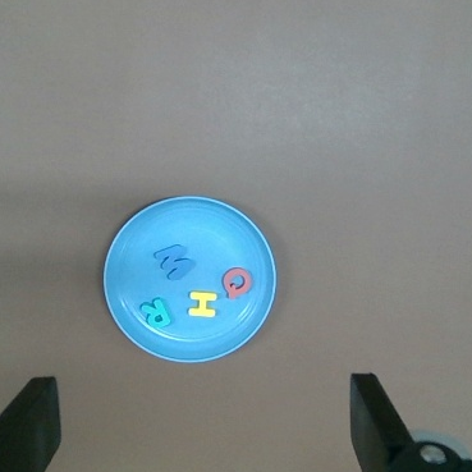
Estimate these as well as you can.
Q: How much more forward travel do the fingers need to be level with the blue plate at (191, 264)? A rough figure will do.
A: 42 cm
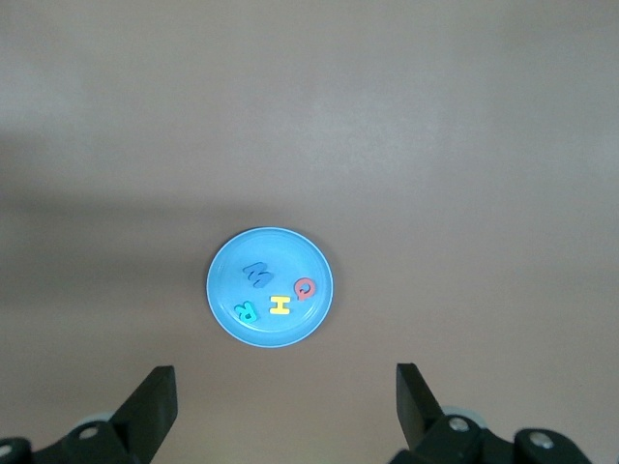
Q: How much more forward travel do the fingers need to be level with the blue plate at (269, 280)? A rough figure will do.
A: 44 cm
